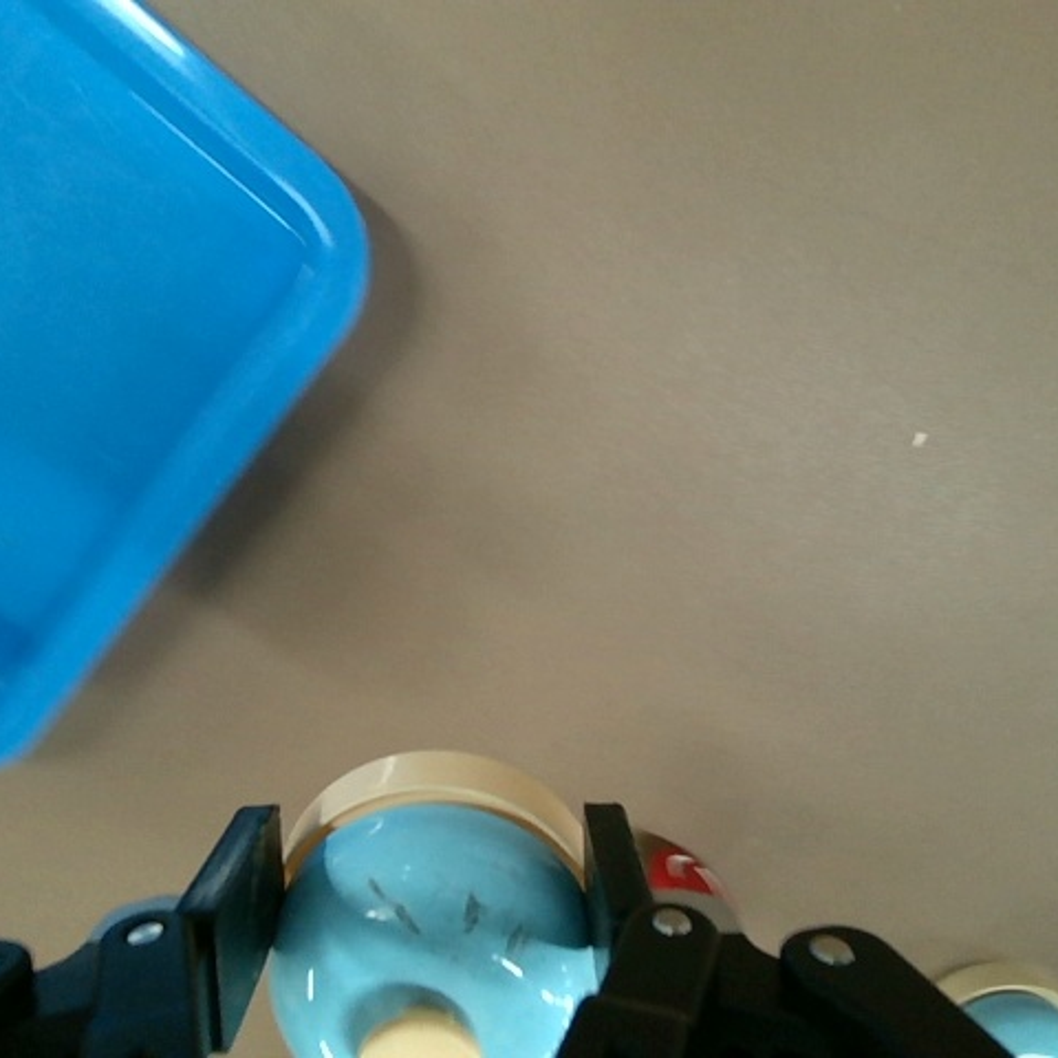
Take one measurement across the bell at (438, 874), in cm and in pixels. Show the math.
Real size: about 4.3 cm
Edge pixels: (438, 752), (438, 1008)
Size in the image = 1008 - 752 = 256 px
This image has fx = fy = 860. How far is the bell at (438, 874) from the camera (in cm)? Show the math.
Distance from the camera = focal length * real size / size in the image = 860 * 4.3 / 256 = 14.4 cm
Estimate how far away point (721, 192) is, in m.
0.279
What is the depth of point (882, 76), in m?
0.267
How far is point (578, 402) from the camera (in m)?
0.299
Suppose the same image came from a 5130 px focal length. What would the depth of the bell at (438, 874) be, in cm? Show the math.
Distance from the camera = focal length * real size / size in the image = 5130 * 4.3 / 256 = 86.2 cm
